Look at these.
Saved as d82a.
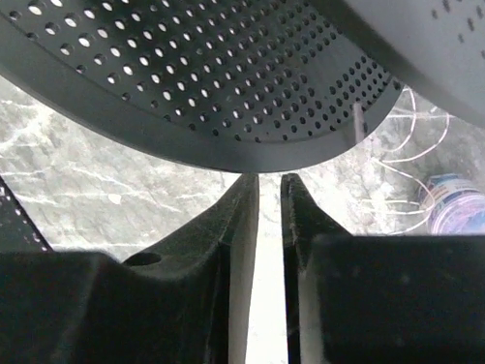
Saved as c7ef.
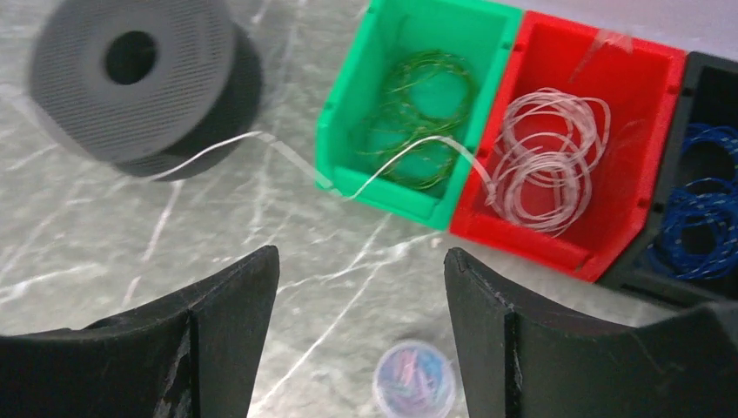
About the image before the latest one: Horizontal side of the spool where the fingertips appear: left
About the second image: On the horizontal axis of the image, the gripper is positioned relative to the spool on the right.
